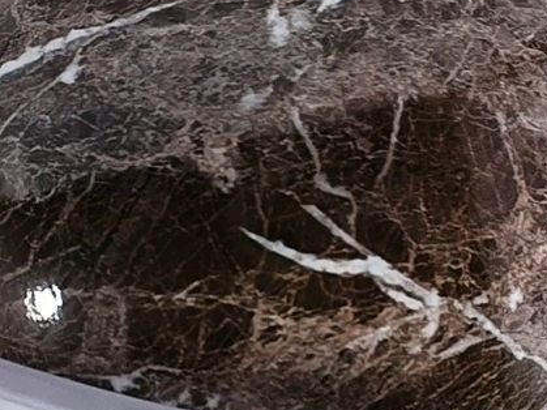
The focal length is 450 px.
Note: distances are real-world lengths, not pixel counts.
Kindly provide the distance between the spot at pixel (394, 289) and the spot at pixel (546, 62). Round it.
Estimated: 0.13 meters.
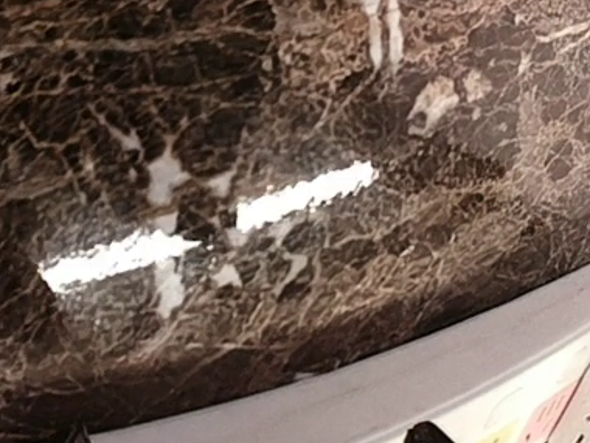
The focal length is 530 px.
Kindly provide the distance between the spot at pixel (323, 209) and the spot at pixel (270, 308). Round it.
Estimated: 0.03 meters.
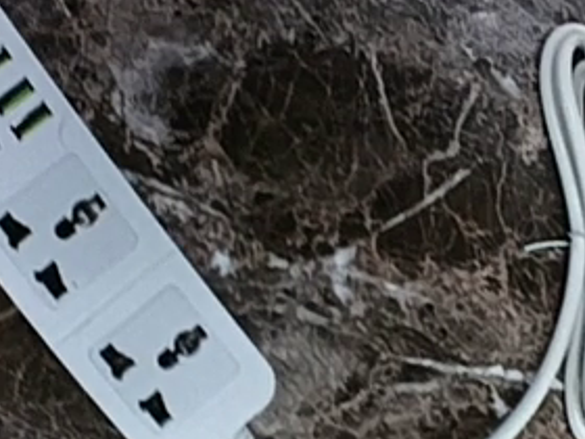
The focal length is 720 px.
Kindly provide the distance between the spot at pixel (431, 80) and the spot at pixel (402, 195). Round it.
Estimated: 0.05 meters.
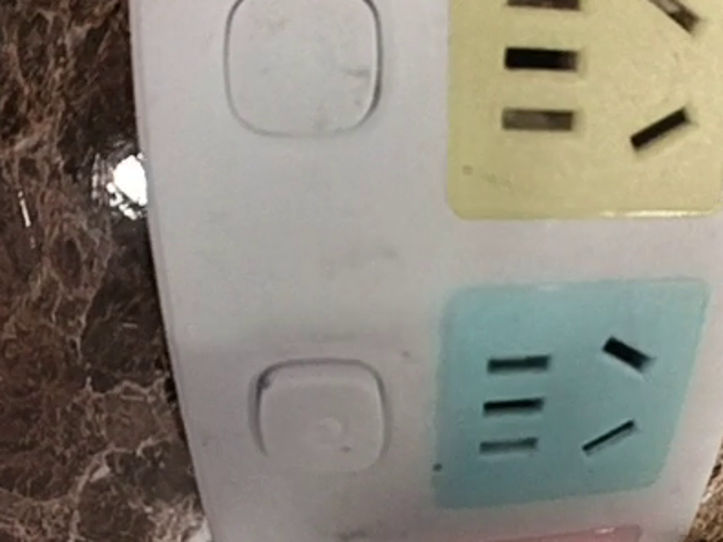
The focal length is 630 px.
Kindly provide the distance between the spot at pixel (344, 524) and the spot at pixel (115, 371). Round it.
Estimated: 0.05 meters.
